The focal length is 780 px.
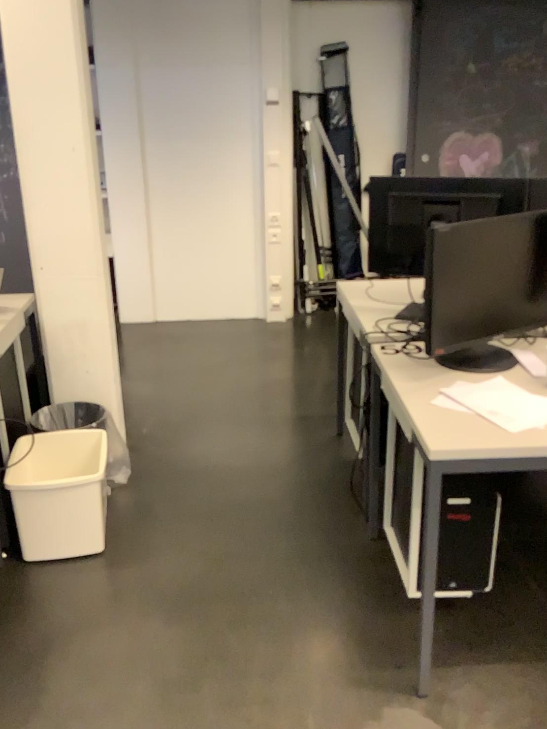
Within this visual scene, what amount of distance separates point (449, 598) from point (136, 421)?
1936 mm

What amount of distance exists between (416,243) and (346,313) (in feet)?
1.67

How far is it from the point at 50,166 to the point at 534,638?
2.35 m

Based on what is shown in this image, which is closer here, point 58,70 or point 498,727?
point 498,727

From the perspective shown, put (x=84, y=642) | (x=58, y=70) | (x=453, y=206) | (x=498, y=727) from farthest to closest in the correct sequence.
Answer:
(x=58, y=70), (x=453, y=206), (x=84, y=642), (x=498, y=727)

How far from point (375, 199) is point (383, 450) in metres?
0.98

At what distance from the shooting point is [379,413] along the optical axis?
260 cm

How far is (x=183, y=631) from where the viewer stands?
2.34 m

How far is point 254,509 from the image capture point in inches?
118

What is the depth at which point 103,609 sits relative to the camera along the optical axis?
244cm

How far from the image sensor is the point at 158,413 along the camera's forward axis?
3902mm

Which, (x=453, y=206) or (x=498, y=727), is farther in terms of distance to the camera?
(x=453, y=206)

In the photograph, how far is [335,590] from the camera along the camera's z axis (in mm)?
2508

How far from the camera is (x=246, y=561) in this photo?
2679mm

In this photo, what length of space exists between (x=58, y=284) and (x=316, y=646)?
175 centimetres

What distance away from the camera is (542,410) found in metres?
1.98

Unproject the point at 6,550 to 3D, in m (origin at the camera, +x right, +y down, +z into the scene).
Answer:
(-0.94, 0.66, 2.76)

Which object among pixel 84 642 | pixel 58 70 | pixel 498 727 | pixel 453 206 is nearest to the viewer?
pixel 498 727

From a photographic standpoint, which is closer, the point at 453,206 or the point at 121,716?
the point at 121,716

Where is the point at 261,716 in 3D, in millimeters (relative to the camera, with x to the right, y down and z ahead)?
(-31, 909, 2018)

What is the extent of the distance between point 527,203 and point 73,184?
5.52ft

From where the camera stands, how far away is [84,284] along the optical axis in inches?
125

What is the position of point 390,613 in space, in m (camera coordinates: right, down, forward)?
(0.36, 0.76, 2.40)
